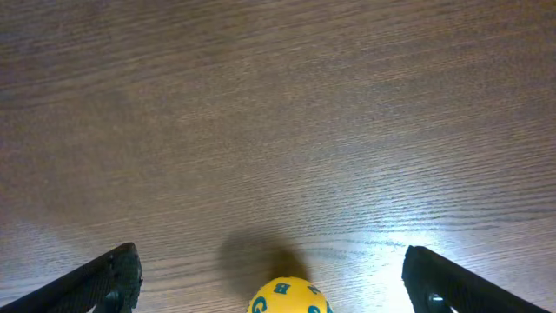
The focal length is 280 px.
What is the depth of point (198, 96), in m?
0.209
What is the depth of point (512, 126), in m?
0.215
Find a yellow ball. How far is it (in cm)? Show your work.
Position in the image: (288, 296)
Endpoints: (255, 295), (323, 295)
Size in pixels = 323 - 255 = 68 px
True size ~ 4.9 cm
Distance = focal length * true size / size in pixels = 280 * 4.9 / 68 = 20.2 cm
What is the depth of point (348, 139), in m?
0.216
